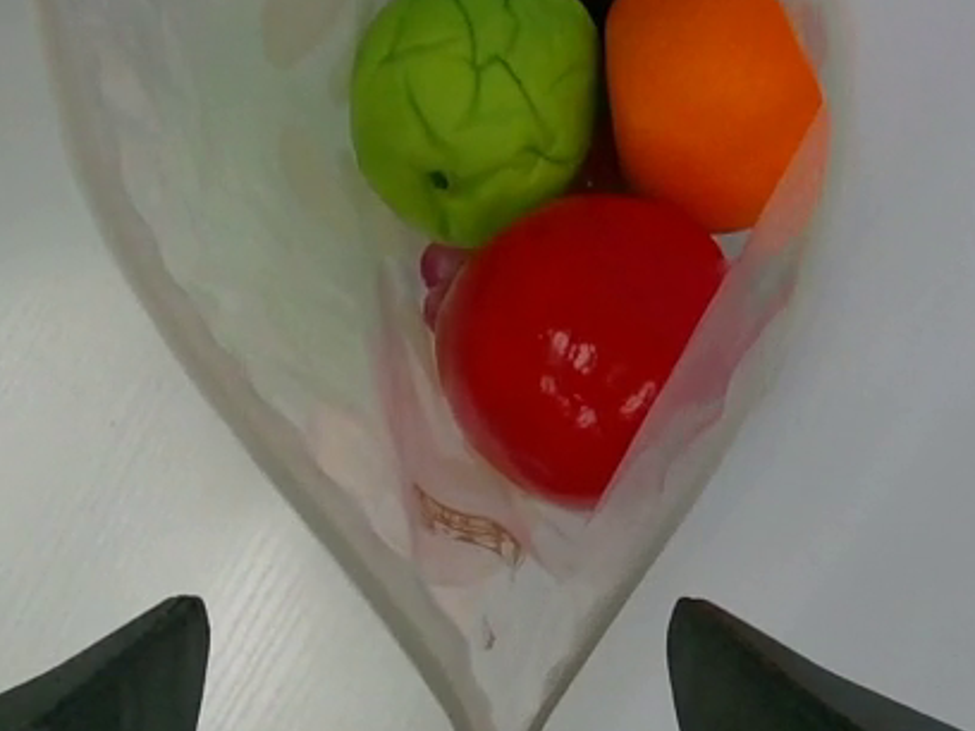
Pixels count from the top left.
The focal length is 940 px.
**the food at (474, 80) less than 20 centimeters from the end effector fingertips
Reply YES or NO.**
YES

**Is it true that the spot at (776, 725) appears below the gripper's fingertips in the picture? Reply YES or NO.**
YES

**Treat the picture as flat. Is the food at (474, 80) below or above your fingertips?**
above

